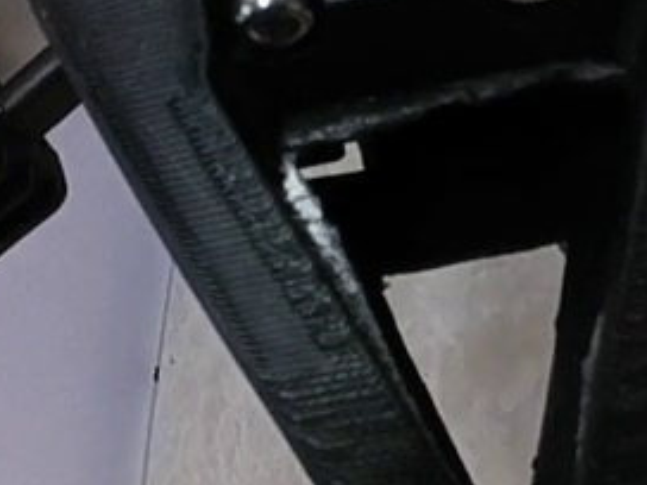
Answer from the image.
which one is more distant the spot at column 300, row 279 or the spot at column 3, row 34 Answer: the spot at column 3, row 34
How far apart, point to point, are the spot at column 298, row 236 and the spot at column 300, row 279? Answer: 0.3 centimeters
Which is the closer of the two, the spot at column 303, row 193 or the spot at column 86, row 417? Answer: the spot at column 303, row 193
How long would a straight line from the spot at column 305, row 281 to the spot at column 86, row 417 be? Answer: 64.1 centimeters
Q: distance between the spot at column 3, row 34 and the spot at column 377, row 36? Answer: 6.9 centimeters
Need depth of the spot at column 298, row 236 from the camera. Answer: 6.2 centimeters
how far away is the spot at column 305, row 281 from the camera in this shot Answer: 6.3 centimeters
